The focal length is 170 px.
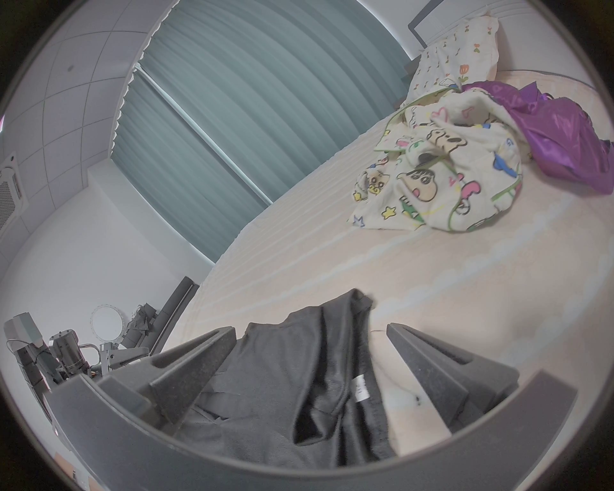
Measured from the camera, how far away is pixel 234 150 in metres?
1.38

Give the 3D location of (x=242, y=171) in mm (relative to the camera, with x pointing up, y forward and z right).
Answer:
(742, 1512, -637)

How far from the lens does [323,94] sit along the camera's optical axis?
101.5cm

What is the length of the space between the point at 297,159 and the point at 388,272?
1.47 m

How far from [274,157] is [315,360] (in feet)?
5.22

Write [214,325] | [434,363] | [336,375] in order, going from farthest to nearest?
[214,325] → [336,375] → [434,363]

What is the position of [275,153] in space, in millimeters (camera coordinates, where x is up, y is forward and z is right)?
(834, 1377, -282)

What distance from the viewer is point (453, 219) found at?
0.412ft

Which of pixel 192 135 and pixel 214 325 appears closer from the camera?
pixel 214 325

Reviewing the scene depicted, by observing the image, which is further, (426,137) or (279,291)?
(279,291)

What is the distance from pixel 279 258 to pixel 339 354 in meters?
0.30

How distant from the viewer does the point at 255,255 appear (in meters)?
0.58

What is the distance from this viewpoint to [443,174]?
140mm

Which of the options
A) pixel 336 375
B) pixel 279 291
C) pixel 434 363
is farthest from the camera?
pixel 279 291

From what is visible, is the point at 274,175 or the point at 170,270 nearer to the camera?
the point at 274,175

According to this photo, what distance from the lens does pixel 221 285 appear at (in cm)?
64.2

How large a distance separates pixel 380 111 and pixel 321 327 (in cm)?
156.4

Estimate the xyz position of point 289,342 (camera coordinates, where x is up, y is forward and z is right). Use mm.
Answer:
(-109, 169, -19)

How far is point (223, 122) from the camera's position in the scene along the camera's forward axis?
1.21 meters

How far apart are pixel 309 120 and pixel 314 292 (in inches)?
56.68

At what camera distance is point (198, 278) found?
2216 mm

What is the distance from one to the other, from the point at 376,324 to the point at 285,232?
42.5 centimetres

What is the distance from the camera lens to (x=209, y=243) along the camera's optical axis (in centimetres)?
221.7
